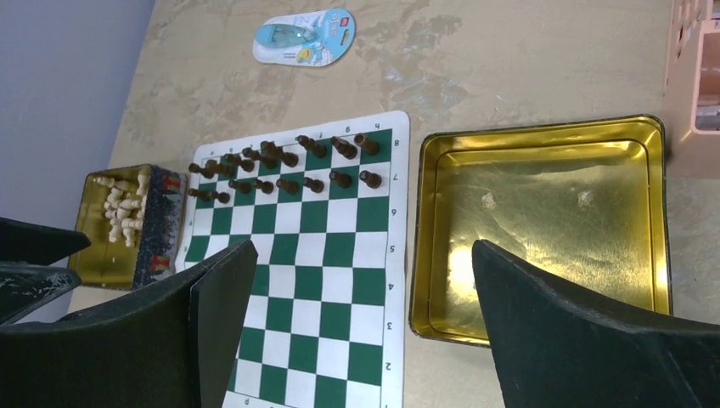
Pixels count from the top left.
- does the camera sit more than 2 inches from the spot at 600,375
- Yes
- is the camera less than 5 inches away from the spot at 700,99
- No
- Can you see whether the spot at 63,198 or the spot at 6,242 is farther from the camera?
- The spot at 63,198
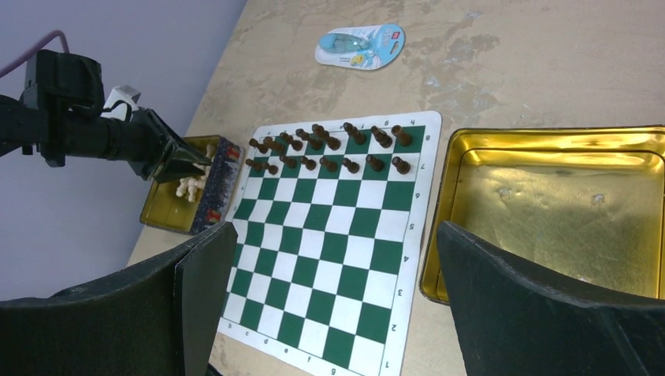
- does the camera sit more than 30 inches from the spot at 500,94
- No
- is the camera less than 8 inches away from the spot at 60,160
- No
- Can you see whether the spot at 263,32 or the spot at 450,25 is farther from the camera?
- The spot at 263,32
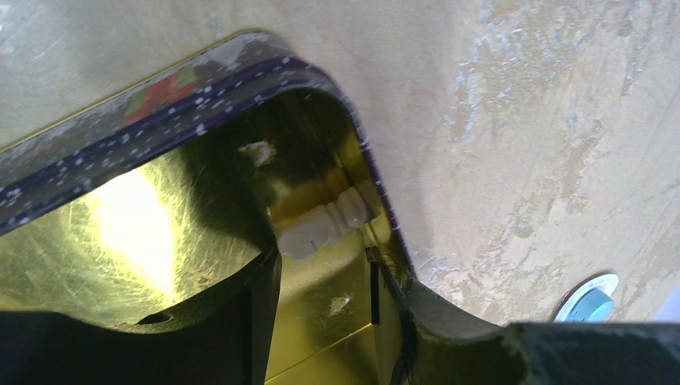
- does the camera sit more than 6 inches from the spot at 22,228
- No
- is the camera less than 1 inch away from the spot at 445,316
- No
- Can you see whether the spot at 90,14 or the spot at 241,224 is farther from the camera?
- The spot at 241,224
